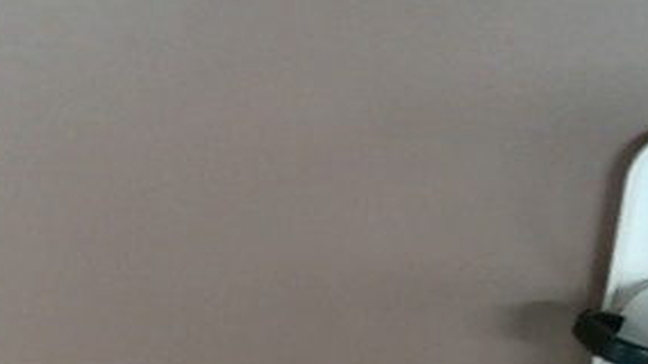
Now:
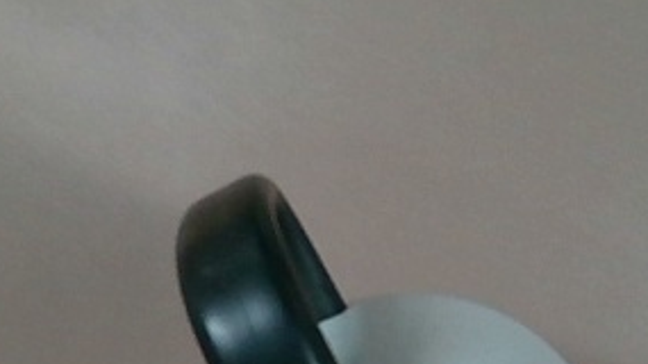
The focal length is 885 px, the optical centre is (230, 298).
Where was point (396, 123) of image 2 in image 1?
out of view
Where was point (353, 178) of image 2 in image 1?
out of view
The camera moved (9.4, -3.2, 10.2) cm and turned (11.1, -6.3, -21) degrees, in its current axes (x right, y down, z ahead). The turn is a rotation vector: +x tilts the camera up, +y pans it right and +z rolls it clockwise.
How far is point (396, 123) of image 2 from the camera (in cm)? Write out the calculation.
Same point in image 1: out of view, so can't triangulate
Depth: about 39.9 cm
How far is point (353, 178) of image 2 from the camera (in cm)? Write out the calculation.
Same point in image 1: out of view, so can't triangulate
Depth: about 40.5 cm
